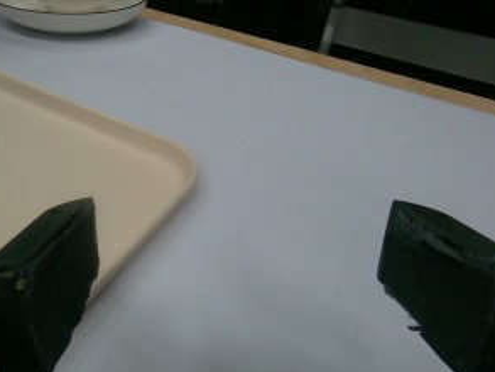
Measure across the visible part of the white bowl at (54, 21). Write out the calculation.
Real size ≈ 13.0 cm
Edge pixels: (5, 16), (134, 16)
Apparent size = 134 − 5 = 129 px
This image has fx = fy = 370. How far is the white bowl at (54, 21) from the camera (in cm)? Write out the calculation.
Distance from the camera = focal length × real size / apparent size = 370 × 13.0 / 129 = 37.3 cm
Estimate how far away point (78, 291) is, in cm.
8.0
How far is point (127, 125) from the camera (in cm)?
25.1
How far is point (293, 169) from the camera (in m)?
0.255
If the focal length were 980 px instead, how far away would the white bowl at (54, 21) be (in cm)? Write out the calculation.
Distance from the camera = focal length × real size / apparent size = 980 × 13.0 / 129 = 98.8 cm
